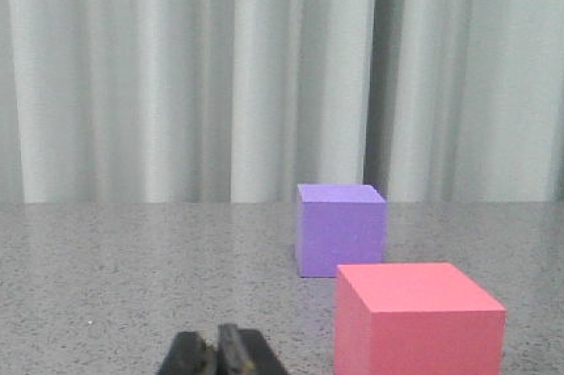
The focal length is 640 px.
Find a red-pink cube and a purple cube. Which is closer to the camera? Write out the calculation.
Red-pink cube: at (419, 328), depth ≈ 28.5 cm
Purple cube: at (340, 230), depth ≈ 47.9 cm
Comparison: 28.5 < 47.9
Answer: red-pink cube
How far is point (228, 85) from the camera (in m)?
0.719
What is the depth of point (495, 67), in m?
0.703
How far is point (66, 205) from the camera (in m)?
0.712
